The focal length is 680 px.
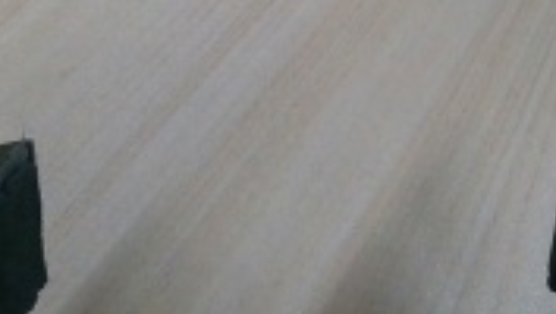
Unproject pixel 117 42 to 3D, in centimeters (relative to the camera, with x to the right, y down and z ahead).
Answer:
(-3.4, -2.4, 14.0)

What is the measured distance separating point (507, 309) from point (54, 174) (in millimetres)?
88

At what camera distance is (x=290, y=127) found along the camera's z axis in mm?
139

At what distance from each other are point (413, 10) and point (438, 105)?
25 millimetres

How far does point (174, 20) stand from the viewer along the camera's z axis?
0.14 meters

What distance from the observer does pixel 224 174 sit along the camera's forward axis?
13.2 centimetres

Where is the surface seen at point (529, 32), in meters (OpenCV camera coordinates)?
(0.058, -0.029, 0.160)

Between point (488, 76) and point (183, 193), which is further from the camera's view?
point (488, 76)

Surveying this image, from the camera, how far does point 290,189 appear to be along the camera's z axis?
0.436 feet

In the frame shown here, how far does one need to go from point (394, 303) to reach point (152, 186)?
5.0cm

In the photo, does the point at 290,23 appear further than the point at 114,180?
Yes

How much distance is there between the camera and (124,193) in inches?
4.99

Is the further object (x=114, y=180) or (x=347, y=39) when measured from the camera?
(x=347, y=39)

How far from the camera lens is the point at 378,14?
0.508 ft

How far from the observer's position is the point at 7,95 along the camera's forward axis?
131mm

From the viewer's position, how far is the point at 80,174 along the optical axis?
0.13 m

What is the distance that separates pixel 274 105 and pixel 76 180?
0.04m

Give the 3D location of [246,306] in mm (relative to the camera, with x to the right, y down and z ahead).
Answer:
(-6, 26, 122)

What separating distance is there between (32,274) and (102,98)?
5.4 cm

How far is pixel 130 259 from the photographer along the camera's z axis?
122 mm

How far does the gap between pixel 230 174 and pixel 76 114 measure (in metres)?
0.03
